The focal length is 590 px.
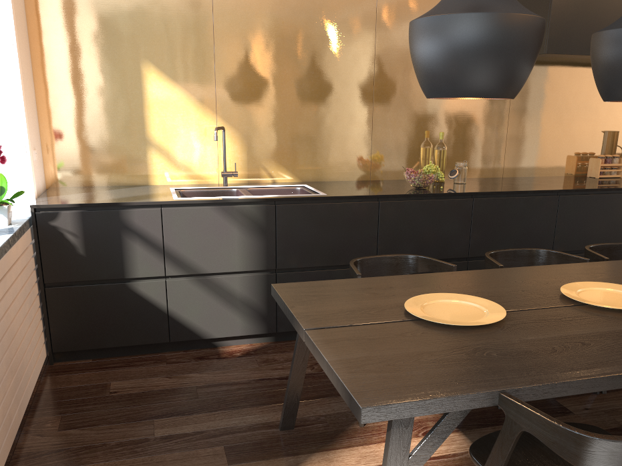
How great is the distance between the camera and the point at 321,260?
138 inches

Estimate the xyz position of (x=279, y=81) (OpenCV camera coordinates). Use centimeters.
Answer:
(-20, -99, 395)

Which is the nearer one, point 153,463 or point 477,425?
point 153,463

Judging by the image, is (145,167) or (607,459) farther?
(145,167)

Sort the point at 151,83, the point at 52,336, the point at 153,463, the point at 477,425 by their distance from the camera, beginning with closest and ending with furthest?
the point at 153,463, the point at 477,425, the point at 52,336, the point at 151,83

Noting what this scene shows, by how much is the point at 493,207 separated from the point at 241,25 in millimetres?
1953

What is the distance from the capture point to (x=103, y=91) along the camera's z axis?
368cm

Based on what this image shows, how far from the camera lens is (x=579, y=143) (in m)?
4.65

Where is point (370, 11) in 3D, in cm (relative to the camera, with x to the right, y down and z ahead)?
(39, -145, 402)

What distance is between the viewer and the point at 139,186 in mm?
3787

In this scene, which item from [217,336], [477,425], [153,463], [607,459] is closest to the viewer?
[607,459]

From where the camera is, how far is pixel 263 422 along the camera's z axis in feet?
8.61

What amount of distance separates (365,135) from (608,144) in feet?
6.70

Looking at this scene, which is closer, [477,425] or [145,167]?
[477,425]

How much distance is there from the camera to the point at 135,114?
3.75 m

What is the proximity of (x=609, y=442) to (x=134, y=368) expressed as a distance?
8.29ft

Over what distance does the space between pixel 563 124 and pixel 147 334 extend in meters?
3.41

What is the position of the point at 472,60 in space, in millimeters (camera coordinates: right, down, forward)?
(464, -495, 1745)

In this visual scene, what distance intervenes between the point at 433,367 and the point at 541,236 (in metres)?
2.57

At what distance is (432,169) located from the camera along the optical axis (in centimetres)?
380

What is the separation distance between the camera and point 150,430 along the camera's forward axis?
8.37ft

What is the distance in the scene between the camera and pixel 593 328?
1.95 m

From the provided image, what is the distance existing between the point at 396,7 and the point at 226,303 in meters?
2.27
